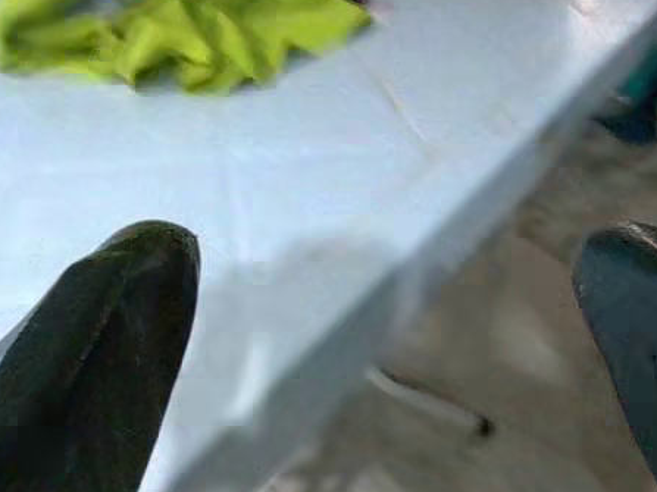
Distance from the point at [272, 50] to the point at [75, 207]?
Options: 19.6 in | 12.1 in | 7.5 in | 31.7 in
7.5 in
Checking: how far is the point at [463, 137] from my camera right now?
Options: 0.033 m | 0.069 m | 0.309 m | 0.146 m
0.309 m
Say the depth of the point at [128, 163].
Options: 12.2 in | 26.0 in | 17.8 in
12.2 in
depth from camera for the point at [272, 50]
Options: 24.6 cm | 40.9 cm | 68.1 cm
40.9 cm
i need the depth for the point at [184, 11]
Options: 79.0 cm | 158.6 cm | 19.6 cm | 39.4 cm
39.4 cm
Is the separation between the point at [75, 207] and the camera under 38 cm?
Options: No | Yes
Yes
